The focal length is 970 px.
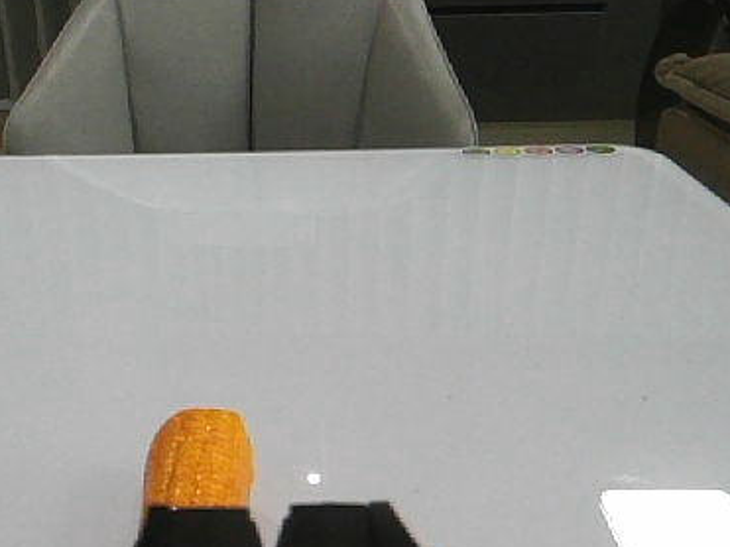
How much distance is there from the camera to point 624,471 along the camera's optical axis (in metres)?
0.454

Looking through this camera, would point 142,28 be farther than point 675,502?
Yes

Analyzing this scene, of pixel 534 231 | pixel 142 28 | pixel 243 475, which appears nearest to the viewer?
pixel 243 475

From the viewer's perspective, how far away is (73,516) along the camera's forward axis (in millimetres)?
400

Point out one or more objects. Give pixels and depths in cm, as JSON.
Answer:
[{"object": "orange toy corn cob", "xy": [201, 459], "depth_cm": 36.8}]

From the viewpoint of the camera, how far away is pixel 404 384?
1.693ft

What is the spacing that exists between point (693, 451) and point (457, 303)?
0.587 feet

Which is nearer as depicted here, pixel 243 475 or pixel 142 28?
pixel 243 475

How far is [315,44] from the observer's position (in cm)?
101.6

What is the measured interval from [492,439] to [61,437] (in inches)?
8.17

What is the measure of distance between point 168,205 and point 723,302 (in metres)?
0.402

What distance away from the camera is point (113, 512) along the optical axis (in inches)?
15.93

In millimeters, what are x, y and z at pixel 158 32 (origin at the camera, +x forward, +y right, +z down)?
(1014, -217, -253)

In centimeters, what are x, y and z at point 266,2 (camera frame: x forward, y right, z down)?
(103.3, -10.5, -28.5)

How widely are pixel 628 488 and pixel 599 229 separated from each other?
12.68 inches

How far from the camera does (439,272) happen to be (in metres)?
0.652

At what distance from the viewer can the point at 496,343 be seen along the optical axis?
1.843ft

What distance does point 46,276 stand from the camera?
626 mm
